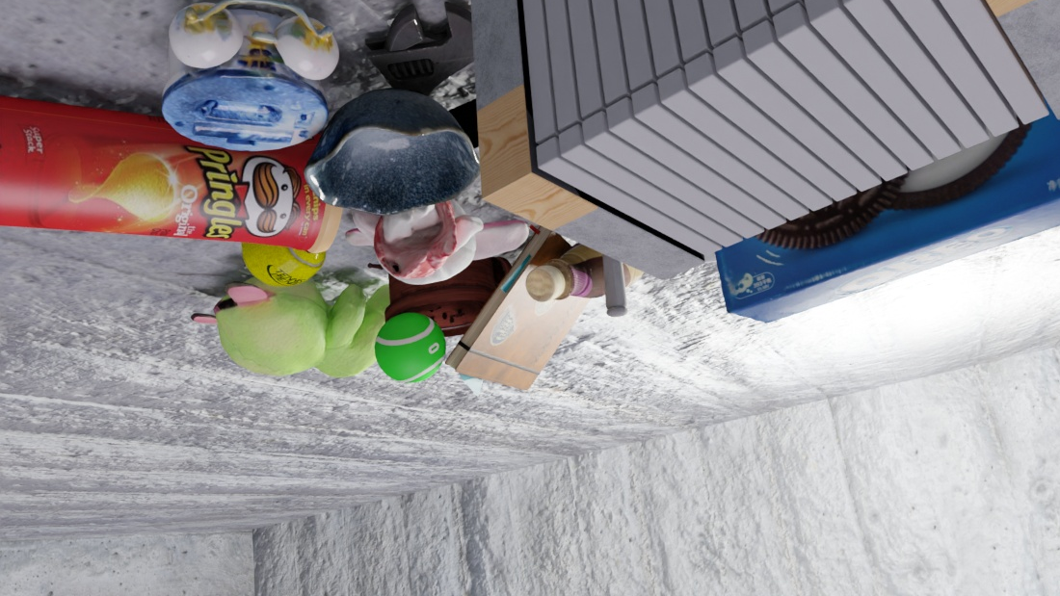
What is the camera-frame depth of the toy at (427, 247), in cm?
71.1
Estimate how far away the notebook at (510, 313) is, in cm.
92.3
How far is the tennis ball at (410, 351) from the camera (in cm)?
82.3
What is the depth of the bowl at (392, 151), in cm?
56.9
